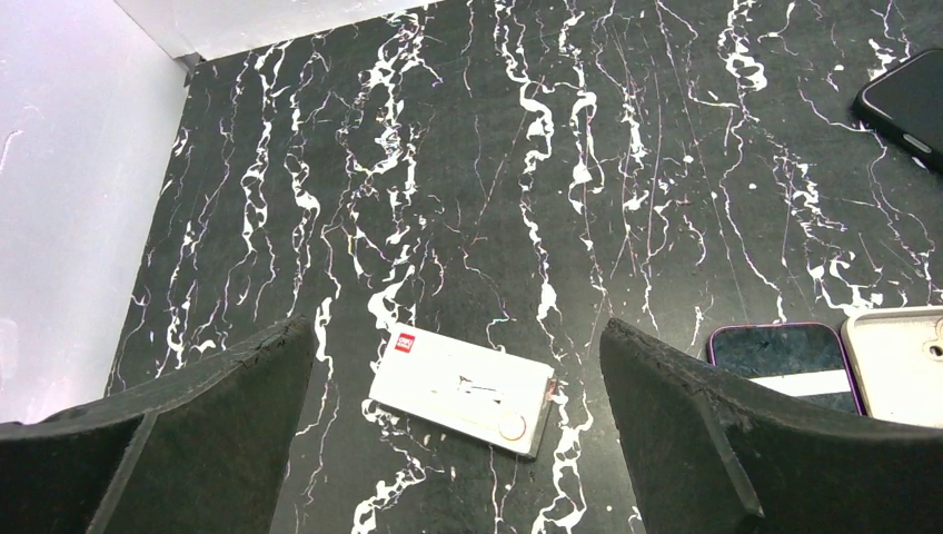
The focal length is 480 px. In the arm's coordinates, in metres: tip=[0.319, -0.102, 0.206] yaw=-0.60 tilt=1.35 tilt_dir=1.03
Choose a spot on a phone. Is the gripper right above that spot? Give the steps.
Phone: at (787, 356)
Where the gripper would land: (518, 415)
Gap right in the image ≈ 0.161 m
Gap up in the image ≈ 0.032 m
Image right, in the arm's axes = (cos(yaw), sin(yaw)) = (cos(-0.60), sin(-0.60)) = (0.825, -0.565)
Image up, in the arm's axes = (-sin(yaw), cos(yaw)) = (0.565, 0.825)
Move = gap right × image right + gap up × image up = 0.161 × (0.825, -0.565) + 0.032 × (0.565, 0.825) = (0.151, -0.065) m
Target = tip + move = (0.319, -0.102) + (0.151, -0.065) = (0.470, -0.167) m
Length of the move = √(0.151² + (-0.065)²) = 0.164 m
Lined up (within 0.02 m)? 0.164 ≥ 0.02, so no
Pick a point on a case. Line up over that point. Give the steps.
Case: at (892, 338)
Where the gripper would land: (518, 415)
Gap right in the image ≈ 0.219 m
Gap up in the image ≈ 0.040 m
Image right, in the arm's axes = (cos(yaw), sin(yaw)) = (cos(-0.60), sin(-0.60)) = (0.825, -0.565)
Image up, in the arm's axes = (-sin(yaw), cos(yaw)) = (0.565, 0.825)
Move = gap right × image right + gap up × image up = 0.219 × (0.825, -0.565) + 0.040 × (0.565, 0.825) = (0.203, -0.091) m
Target = tip + move = (0.319, -0.102) + (0.203, -0.091) = (0.522, -0.193) m
Length of the move = √(0.203² + (-0.091)²) = 0.222 m
Lined up to begin with (within 0.02 m)? 0.222 ≥ 0.02, so no
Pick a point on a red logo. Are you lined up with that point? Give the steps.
Red logo: at (404, 344)
Where the gripper would land: (518, 415)
Gap right in the image ≈ -0.074 m
Gap up in the image ≈ 0.049 m
Image right, in the arm's axes = (cos(yaw), sin(yaw)) = (cos(-0.60), sin(-0.60)) = (0.825, -0.565)
Image up, in the arm's axes = (-sin(yaw), cos(yaw)) = (0.565, 0.825)
Move = gap right × image right + gap up × image up = -0.074 × (0.825, -0.565) + 0.049 × (0.565, 0.825) = (-0.033, 0.082) m
Target = tip + move = (0.319, -0.102) + (-0.033, 0.082) = (0.286, -0.020) m
Length of the move = √((-0.033)² + 0.082²) = 0.088 m
Lined up (within 0.02 m)? 0.088 ≥ 0.02, so no
